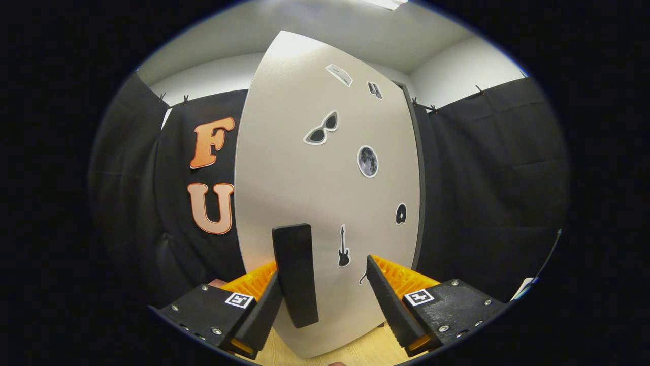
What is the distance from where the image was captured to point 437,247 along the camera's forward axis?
883mm

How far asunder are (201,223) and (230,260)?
254 millimetres

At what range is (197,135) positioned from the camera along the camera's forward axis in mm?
648

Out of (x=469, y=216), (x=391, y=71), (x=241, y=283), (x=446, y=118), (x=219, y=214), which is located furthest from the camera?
(x=391, y=71)

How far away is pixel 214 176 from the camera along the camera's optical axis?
66.0cm

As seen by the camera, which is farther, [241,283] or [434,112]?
[434,112]

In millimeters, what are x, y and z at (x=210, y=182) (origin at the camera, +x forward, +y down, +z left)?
(655, -38, 572)

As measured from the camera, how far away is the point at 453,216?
2.850 feet

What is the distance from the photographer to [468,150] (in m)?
0.776

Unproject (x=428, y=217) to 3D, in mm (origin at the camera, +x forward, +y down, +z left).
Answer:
(889, 196, -619)

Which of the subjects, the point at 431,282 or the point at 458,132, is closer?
the point at 431,282

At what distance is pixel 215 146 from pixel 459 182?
1.457 metres

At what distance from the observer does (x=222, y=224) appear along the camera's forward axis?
2.141 ft

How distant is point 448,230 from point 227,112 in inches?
62.53

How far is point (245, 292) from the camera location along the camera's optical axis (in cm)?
8.3

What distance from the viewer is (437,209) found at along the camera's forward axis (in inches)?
35.50

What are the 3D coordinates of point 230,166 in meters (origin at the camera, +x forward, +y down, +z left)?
(0.674, -0.121, 0.458)

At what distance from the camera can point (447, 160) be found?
91.7 centimetres

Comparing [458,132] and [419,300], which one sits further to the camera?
[458,132]

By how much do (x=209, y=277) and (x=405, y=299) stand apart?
3.472 ft

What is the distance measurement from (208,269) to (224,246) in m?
0.249

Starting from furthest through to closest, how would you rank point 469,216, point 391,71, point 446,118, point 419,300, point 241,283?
point 391,71 > point 446,118 > point 469,216 > point 241,283 > point 419,300

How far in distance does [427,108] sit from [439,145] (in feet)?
1.196
